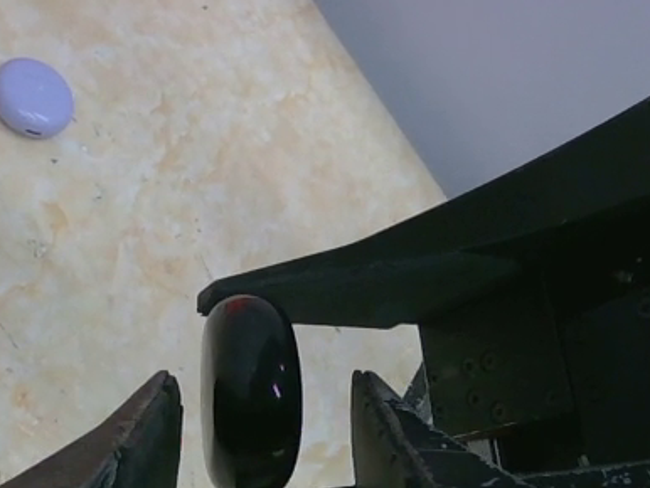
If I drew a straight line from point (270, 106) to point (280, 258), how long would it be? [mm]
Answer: 146 mm
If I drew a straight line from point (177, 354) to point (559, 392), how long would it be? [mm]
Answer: 280 mm
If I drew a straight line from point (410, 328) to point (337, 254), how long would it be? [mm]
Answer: 446 mm
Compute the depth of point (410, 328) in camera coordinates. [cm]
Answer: 59.9 cm
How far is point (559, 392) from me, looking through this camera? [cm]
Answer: 16.9 cm
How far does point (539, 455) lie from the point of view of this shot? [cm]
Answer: 18.7 cm
